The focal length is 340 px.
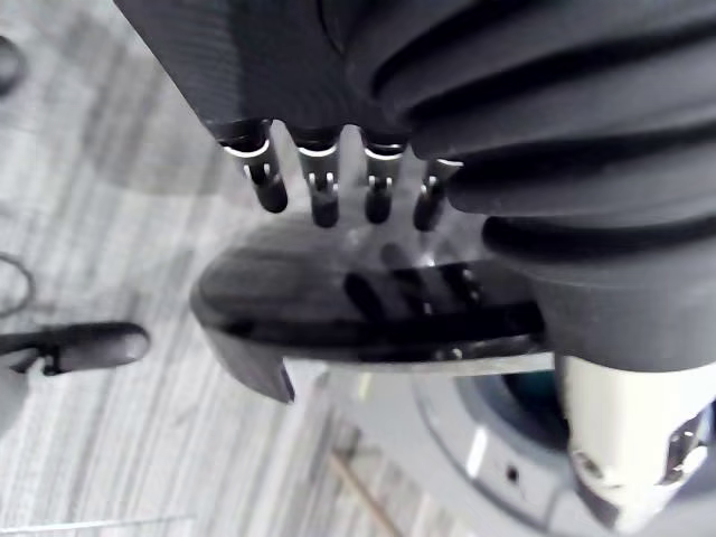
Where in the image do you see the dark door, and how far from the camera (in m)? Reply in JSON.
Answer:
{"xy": [369, 303], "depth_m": 0.147}

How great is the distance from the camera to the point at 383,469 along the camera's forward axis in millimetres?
912

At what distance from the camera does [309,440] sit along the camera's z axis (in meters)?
0.767

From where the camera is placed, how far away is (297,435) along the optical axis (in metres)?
0.748

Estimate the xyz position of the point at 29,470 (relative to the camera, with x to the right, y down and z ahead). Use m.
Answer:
(-0.521, 0.296, 0.513)

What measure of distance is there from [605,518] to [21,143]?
27.05 inches

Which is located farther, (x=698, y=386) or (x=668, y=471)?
(x=668, y=471)

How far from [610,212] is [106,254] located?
629 millimetres

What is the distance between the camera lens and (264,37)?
0.067m

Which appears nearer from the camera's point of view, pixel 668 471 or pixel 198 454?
pixel 668 471

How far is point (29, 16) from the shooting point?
415 millimetres

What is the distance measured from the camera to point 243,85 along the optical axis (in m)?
0.079

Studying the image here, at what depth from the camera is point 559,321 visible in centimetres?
7.1

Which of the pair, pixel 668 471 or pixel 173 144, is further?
pixel 173 144

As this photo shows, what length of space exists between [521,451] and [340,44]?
0.429 metres

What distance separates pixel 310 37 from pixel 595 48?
0.050 metres

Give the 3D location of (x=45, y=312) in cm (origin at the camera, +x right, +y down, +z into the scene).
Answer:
(-46.5, 4.9, 48.8)

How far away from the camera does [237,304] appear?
173mm
